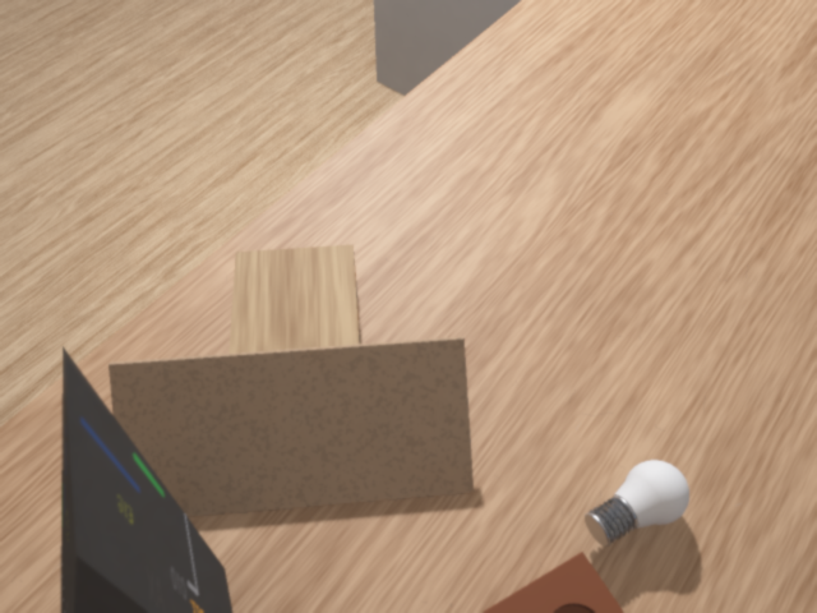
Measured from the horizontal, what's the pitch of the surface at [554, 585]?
0 degrees.
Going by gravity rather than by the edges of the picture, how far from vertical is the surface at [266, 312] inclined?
90 degrees.
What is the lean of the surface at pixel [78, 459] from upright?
0 degrees.
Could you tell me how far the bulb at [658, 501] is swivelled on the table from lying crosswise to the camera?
30 degrees.
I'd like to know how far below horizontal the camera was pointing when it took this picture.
55 degrees.
